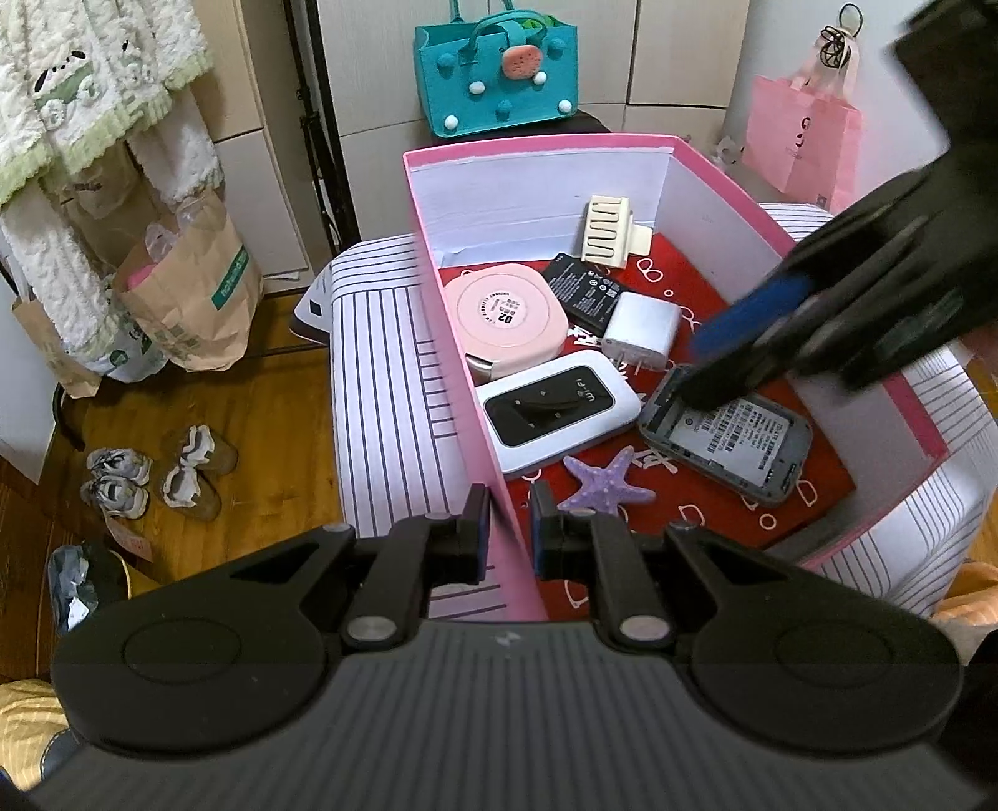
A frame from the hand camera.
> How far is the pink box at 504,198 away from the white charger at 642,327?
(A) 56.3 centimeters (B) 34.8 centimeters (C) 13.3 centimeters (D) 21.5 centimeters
(C)
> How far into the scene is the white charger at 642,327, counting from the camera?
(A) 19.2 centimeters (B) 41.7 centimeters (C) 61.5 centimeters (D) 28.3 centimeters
(D)
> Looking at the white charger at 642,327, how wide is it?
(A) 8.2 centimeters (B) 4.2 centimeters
(B)
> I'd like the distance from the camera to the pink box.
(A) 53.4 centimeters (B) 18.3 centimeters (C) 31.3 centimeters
(C)
